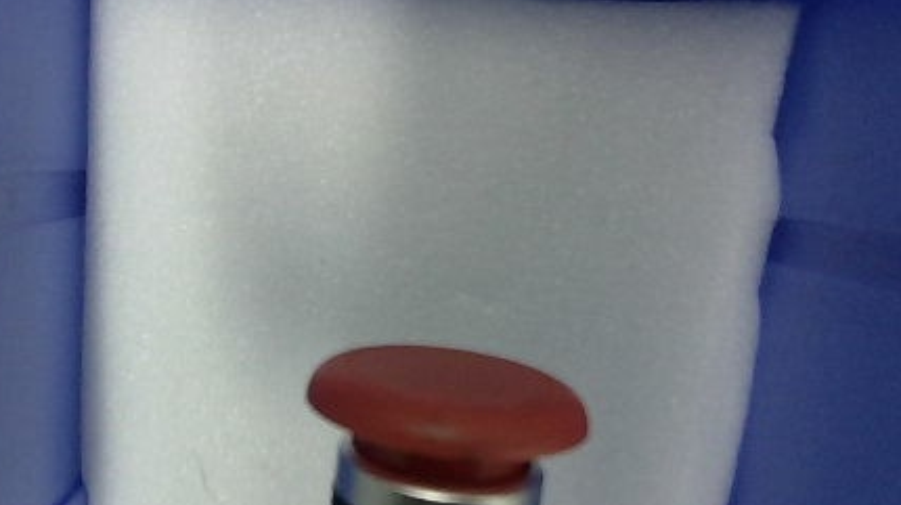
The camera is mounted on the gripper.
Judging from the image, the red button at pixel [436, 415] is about 0.04m long.
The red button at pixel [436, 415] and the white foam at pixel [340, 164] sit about 0.12m from each other.
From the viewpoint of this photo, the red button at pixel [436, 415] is 0.13m away.
